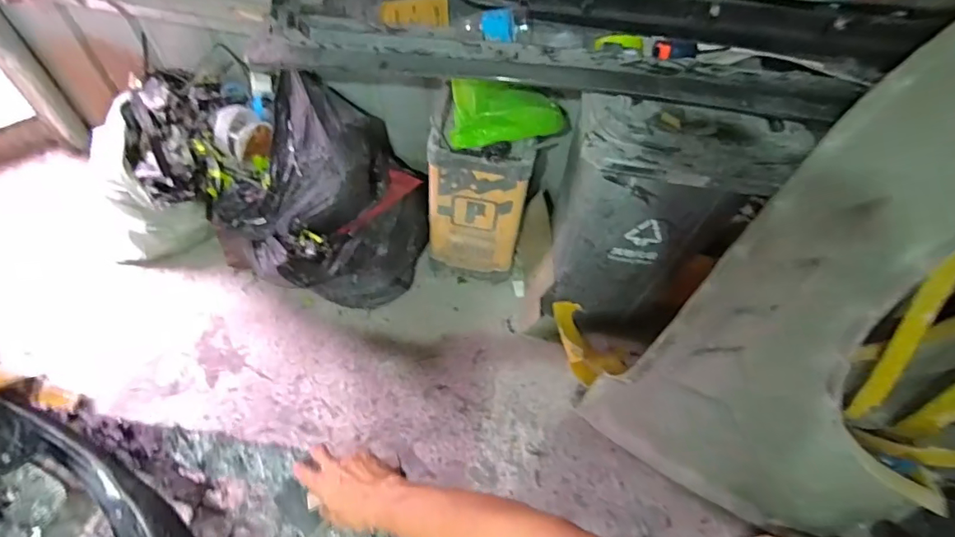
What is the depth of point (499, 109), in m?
1.180
